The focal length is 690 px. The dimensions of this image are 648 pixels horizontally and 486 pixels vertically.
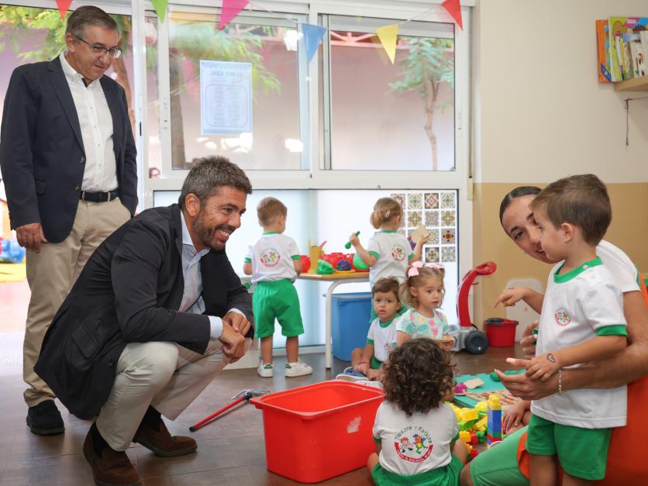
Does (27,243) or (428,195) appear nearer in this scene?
(27,243)

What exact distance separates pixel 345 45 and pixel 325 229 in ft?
4.39

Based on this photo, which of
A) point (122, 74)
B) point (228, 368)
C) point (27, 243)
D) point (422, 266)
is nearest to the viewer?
point (27, 243)

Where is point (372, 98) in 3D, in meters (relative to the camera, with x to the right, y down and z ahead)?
(0.36, -1.07, 5.14)

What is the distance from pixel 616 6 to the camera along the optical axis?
536 cm

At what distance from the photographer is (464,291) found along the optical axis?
477 cm

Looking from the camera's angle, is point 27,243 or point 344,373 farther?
point 344,373

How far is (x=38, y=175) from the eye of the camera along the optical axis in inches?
119

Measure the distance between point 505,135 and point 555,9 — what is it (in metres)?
1.02

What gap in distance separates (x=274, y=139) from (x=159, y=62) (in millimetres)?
939

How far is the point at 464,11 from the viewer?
5125 mm

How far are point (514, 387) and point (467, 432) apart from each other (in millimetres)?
1146

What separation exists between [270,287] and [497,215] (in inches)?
76.1

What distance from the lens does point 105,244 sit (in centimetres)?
247

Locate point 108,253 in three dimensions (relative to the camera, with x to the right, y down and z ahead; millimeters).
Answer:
(-763, 38, 2447)

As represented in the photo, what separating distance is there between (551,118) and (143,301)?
12.9ft

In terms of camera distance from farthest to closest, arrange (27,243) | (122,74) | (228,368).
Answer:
(122,74)
(228,368)
(27,243)

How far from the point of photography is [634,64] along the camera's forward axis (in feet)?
17.3

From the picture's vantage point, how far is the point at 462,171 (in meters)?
5.22

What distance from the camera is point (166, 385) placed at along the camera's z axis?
2.57 m

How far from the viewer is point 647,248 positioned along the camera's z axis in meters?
5.57

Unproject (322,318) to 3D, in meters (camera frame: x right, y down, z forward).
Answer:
(-0.01, 0.55, 5.04)

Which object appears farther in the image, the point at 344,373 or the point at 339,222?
the point at 339,222
